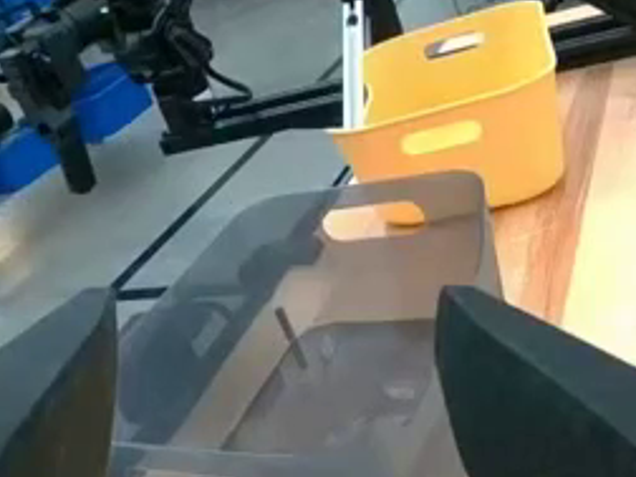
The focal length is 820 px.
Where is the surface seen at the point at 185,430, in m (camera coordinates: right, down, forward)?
(-0.066, 0.093, 0.399)

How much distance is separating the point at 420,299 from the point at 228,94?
0.513 m

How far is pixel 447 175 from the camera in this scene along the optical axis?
0.396 metres

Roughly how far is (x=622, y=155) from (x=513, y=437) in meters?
0.483

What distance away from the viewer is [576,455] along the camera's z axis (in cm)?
8.0

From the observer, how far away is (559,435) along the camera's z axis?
0.082 meters

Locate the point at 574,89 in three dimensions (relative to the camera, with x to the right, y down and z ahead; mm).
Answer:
(195, -117, 663)

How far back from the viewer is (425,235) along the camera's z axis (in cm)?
41.8

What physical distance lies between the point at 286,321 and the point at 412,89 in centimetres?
27.8

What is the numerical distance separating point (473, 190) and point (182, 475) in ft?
0.611

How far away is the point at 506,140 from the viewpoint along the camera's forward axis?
49.4cm

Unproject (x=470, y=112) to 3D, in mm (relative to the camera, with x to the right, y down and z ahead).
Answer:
(86, -74, 484)

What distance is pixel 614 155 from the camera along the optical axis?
542 millimetres

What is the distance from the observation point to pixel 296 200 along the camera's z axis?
0.444m

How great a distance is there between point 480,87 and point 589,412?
0.607m

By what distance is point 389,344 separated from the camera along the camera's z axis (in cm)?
43.6

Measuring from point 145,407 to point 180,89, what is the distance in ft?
1.748

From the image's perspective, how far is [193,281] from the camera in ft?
1.343
